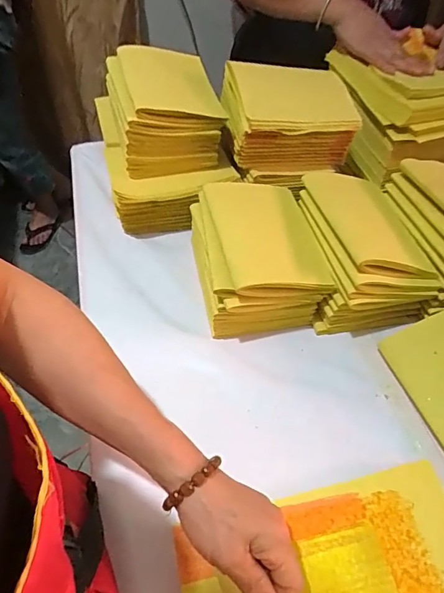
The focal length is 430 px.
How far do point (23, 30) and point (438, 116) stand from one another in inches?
59.61

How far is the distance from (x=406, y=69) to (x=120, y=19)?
4.618 feet

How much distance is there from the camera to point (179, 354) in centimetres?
47.8

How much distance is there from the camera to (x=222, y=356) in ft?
1.581

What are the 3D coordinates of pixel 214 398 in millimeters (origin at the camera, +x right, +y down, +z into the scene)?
(-8, 104, 443)

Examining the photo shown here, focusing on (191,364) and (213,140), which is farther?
(213,140)

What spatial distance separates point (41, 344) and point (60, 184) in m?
1.789

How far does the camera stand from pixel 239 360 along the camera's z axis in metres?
0.478

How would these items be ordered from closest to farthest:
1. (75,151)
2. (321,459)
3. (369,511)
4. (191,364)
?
(369,511) < (321,459) < (191,364) < (75,151)

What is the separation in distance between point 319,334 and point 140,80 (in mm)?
411

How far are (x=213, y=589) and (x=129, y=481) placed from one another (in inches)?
4.58

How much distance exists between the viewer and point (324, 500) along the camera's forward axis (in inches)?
14.63

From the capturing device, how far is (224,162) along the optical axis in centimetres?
59.6

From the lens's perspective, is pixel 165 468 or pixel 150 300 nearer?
pixel 165 468

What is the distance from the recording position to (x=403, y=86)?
600mm

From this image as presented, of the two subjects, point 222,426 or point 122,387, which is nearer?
point 122,387

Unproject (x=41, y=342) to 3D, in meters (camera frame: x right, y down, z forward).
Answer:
(-0.129, 0.033, 0.311)

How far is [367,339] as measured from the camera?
50.3 cm

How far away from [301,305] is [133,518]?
10.48 inches

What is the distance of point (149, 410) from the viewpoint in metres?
0.318

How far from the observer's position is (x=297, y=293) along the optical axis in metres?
0.456

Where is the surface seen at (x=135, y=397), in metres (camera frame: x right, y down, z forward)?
(-0.064, 0.074, 0.322)

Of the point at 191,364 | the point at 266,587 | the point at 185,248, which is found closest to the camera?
the point at 266,587
